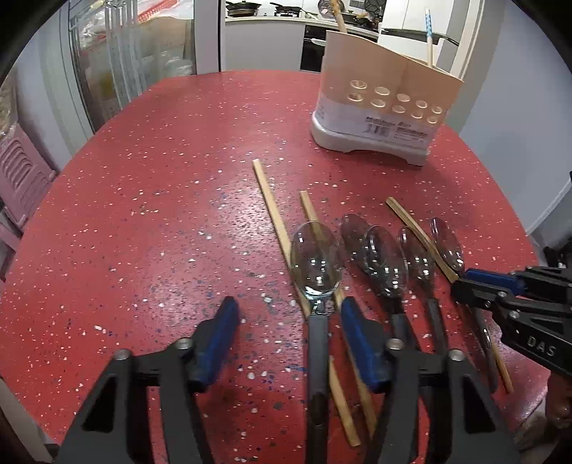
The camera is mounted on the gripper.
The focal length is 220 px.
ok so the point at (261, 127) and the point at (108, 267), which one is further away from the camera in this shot the point at (261, 127)
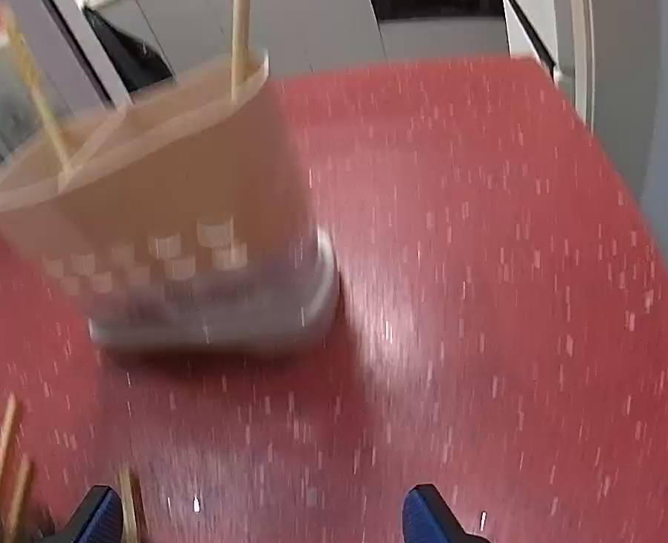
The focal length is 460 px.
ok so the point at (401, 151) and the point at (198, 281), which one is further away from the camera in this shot the point at (401, 151)
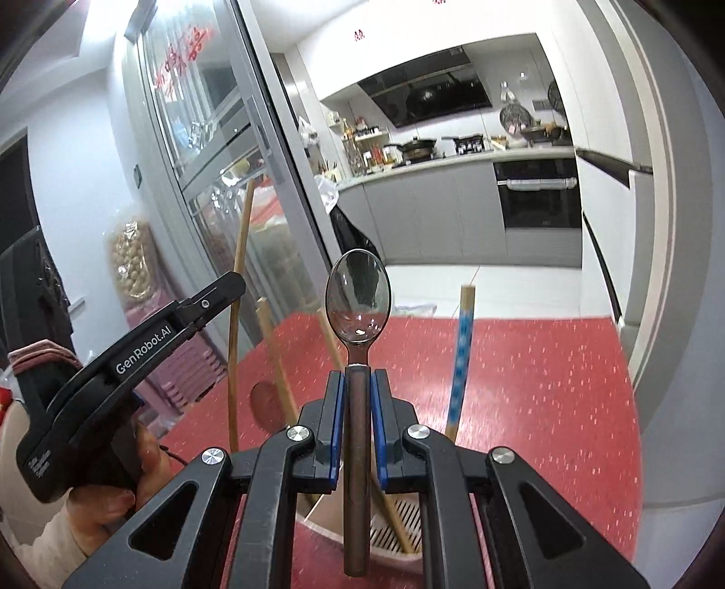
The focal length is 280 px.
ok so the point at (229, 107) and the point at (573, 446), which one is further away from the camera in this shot the point at (229, 107)
